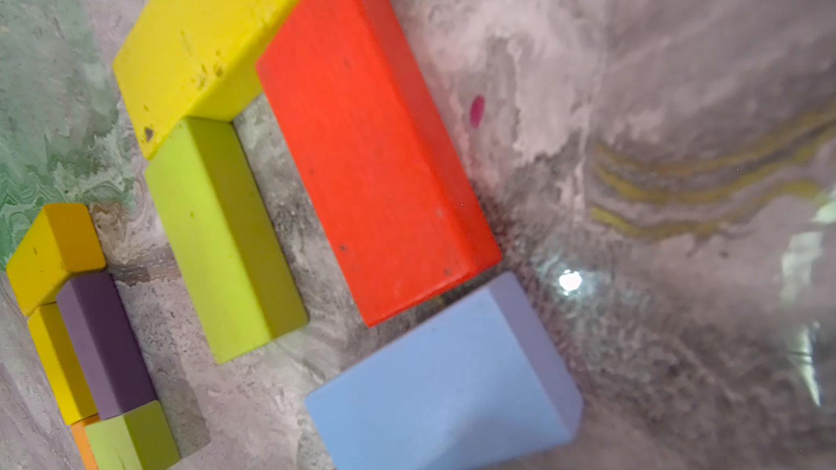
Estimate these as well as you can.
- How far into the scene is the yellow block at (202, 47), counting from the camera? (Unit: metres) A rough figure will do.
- About 0.09 m.
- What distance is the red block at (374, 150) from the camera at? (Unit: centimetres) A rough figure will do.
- About 7 cm.
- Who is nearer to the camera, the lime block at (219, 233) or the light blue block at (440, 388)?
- The light blue block.
